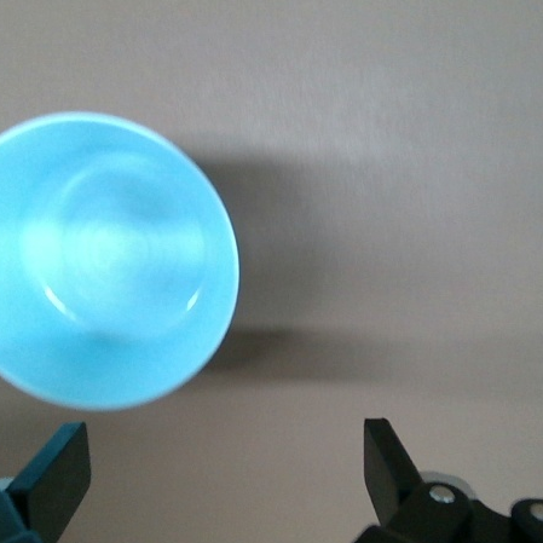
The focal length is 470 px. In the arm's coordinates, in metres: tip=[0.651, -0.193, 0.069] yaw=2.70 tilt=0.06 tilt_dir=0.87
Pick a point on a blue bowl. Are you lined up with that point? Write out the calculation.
Blue bowl: at (90, 260)
Going straight down, the gripper lands at: (238, 349)
Error right in the picture ≈ -0.074 m
Error up in the picture ≈ 0.048 m
Picture right, in the arm's axes = (cos(yaw), sin(yaw)) = (cos(2.70), sin(2.70)) = (-0.904, 0.427)
Picture up, in the arm's axes = (-sin(yaw), cos(yaw)) = (-0.427, -0.904)
Move = error right · picture right + error up · picture up = -0.074 · (-0.904, 0.427) + 0.048 · (-0.427, -0.904) = (0.046, -0.075) m
New position = tip + move = (0.651, -0.193) + (0.046, -0.075) = (0.697, -0.268) m
Length of the move = √(0.046² + (-0.075)²) = 0.088 m
Lined up (within 0.02 m)? 0.088 ≥ 0.02, so no
